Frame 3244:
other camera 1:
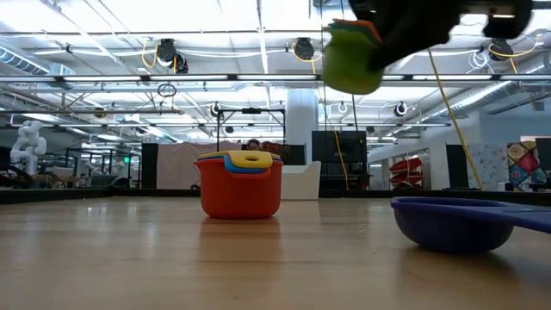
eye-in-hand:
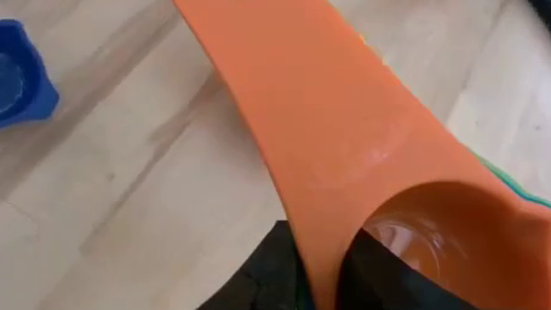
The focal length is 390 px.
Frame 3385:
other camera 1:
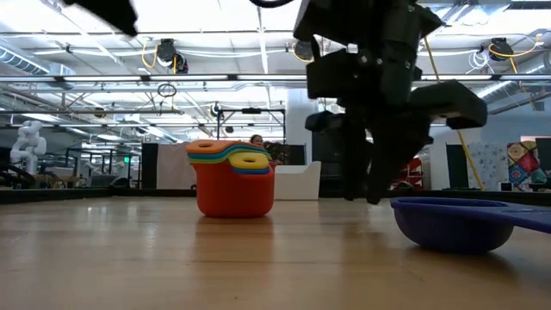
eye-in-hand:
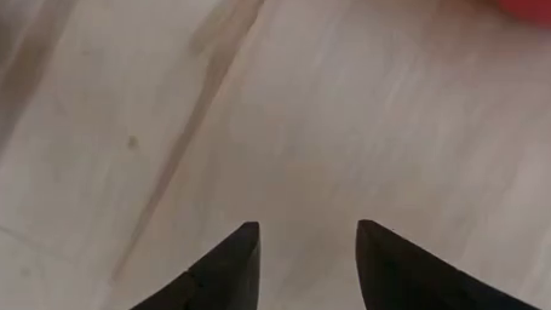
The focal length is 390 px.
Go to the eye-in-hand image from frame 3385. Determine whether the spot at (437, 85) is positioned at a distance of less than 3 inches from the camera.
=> No.
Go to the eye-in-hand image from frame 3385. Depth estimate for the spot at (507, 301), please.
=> 2.4 inches.
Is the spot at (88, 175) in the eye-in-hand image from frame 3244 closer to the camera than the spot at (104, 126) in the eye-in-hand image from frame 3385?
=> No.
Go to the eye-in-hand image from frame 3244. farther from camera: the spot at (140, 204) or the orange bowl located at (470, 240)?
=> The spot at (140, 204).
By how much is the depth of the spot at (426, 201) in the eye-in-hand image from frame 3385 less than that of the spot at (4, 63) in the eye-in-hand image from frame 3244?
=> 2.8 inches.
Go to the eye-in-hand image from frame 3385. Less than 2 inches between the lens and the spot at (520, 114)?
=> No.
